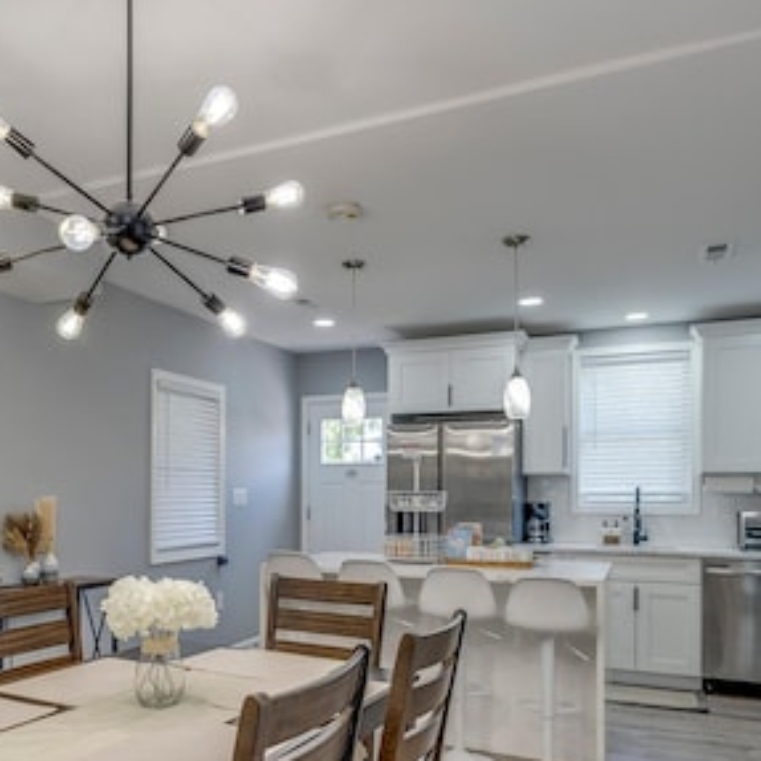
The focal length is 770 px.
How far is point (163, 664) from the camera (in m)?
2.018
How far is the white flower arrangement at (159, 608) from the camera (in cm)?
200.4
